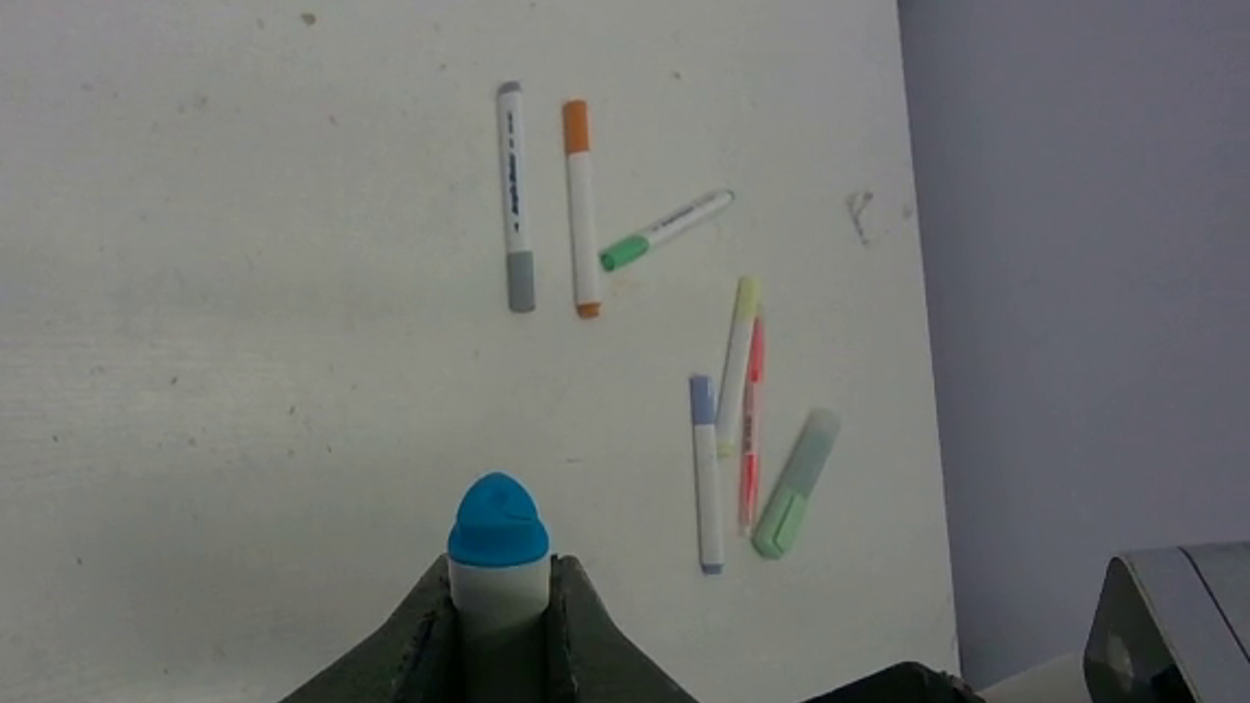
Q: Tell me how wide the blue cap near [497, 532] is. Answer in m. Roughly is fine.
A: 0.01 m.
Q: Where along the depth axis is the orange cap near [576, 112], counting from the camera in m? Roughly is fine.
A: 0.48 m.
